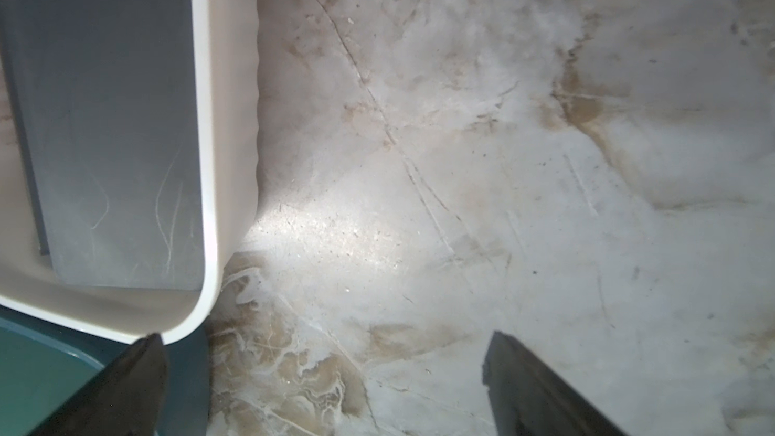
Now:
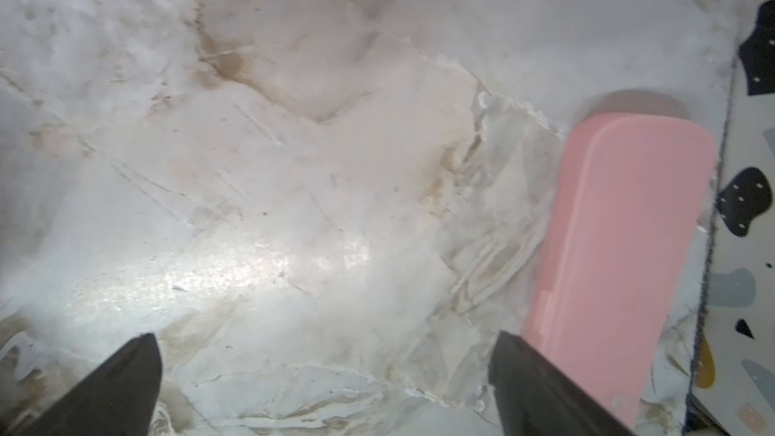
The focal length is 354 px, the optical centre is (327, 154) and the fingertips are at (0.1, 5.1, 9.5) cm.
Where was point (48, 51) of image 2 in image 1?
[397, 35]
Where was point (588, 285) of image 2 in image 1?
out of view
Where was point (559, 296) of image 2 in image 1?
out of view
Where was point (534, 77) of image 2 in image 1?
out of view
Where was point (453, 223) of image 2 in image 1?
[764, 384]
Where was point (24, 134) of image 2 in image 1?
[339, 105]
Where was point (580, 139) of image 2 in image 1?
out of view
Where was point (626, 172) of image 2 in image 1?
out of view
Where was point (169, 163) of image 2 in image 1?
[460, 184]
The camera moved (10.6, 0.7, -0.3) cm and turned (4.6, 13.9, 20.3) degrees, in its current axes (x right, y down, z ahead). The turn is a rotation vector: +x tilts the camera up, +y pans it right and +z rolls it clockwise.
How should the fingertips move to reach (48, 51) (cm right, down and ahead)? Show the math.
Same point in image 1: (397, 35)
Lens distortion: small
Corrected for the turn = (397, 35) rotated by (-4.6, -13.9, -20.3) degrees = (272, 64)
Shift in x = 272 - 48 = 224 px
Pixels from centre = 272 - 327 = -55 px
Depth = (focal length × move right - pixels from centre × move ahead) / shift = (354 × 10.6 - (-55) × (-0.3)) / 224 = (3752.4 - 16.5) / 224 = 3735.9 / 224 = 16.7 cm
Right of the camera ≈ -13.2 cm
Down from the camera ≈ -4.6 cm
Offset = (right, down, depth) - fingertips = (-13.2, -4.6, 16.7) - (0.1, 5.1, 9.5) = (-13.3, -9.7, 7.2) cm
Between the fingers? no
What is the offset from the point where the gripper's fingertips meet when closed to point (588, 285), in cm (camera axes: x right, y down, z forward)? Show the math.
Same point in image 1: out of view, so can't triangulate
Depth by eye ≈ 19.9 cm
Right of the camera ≈ 14.7 cm
Down from the camera ≈ 6.9 cm
Offset = (right, down, depth) - fingertips = (14.7, 6.9, 19.9) - (0.1, 5.1, 9.5) = (14.6, 1.8, 10.4) cm
Between the fingers? no
